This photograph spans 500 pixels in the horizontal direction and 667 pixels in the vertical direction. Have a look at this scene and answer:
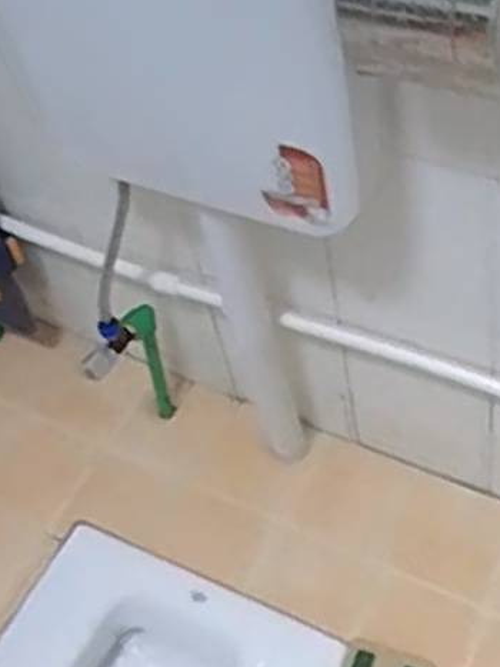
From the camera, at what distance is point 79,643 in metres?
1.456

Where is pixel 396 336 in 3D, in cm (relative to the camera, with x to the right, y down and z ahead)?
(18.0, 0.4, 128.0)

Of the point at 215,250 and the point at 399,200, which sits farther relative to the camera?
the point at 215,250

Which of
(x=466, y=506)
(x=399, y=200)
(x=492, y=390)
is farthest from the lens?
(x=466, y=506)

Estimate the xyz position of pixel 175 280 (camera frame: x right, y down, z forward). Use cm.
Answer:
(-9.4, -6.7, 134.4)

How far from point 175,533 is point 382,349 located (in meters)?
0.433

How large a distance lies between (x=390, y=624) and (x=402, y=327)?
15.13 inches

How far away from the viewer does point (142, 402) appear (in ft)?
5.443

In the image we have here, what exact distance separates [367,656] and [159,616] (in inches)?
11.90

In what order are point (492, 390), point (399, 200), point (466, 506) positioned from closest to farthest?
point (399, 200)
point (492, 390)
point (466, 506)

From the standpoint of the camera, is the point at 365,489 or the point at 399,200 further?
the point at 365,489

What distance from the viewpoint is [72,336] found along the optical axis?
180.5 cm

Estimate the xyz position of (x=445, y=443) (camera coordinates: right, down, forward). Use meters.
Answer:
(0.264, 0.149, 1.405)

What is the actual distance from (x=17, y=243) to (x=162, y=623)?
1.938 ft

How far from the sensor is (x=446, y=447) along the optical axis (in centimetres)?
141.1

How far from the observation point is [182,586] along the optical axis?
1.455 meters

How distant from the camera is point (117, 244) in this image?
1322 mm

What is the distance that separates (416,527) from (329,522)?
133mm

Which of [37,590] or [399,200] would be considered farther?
[37,590]

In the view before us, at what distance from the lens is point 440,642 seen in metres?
1.305

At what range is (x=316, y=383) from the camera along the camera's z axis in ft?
4.656

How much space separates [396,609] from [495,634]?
129mm

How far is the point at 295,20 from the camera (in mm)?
1717
